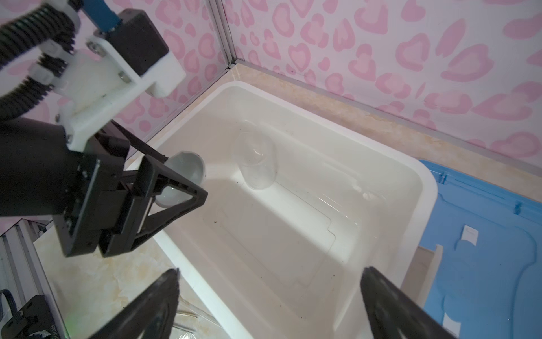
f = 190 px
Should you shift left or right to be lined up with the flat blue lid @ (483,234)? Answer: right
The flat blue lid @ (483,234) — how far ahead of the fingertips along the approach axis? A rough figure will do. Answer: 6 in
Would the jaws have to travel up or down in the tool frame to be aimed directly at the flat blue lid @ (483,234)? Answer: down
